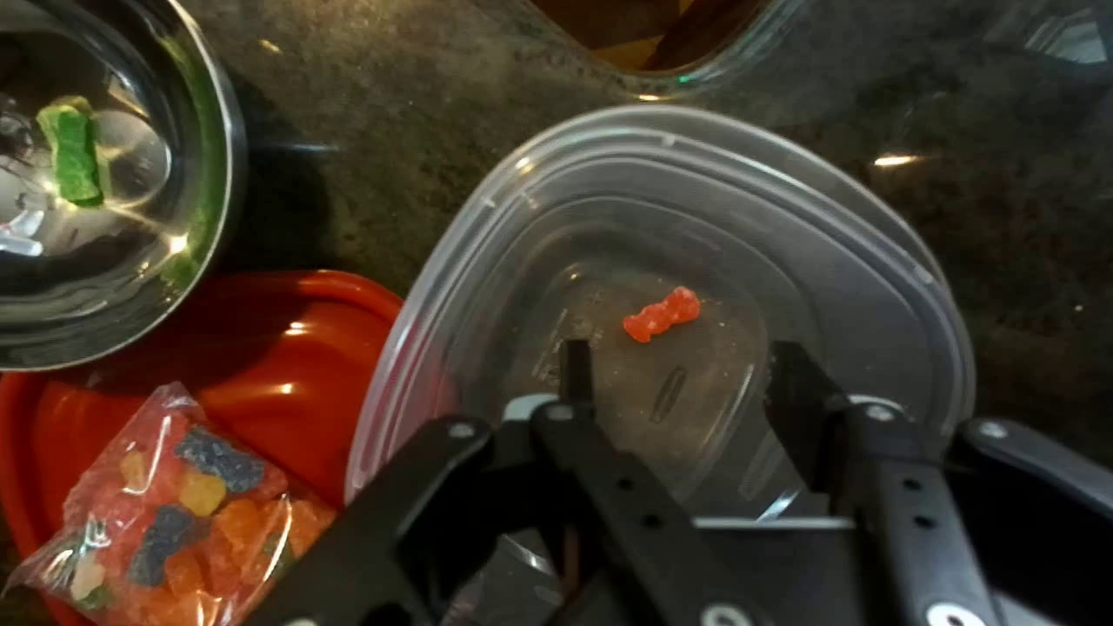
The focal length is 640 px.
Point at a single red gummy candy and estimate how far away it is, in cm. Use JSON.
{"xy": [663, 315], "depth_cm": 24.4}
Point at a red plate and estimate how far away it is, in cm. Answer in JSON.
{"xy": [322, 339], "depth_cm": 23.3}
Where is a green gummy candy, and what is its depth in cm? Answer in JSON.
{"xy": [74, 156], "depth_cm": 21.2}
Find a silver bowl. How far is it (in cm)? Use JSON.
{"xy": [217, 175], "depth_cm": 17.7}
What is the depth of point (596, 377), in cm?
25.3
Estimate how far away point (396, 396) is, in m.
0.16
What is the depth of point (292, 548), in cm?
22.3
